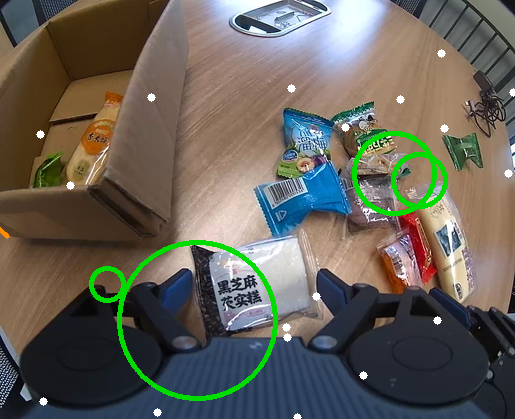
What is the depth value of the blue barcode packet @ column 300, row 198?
Roughly 0.169 m.

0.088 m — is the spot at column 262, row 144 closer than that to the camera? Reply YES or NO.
NO

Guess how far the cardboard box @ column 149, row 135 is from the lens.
0.113 m.

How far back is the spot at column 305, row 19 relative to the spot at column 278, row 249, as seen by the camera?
That's about 0.136 m.

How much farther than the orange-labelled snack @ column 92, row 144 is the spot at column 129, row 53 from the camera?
The gap is 0.045 m.

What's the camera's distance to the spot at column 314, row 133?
0.195 m, roughly.

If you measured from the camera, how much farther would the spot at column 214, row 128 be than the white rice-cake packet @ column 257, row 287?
Approximately 0.057 m.

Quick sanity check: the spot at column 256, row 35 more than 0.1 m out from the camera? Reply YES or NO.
YES

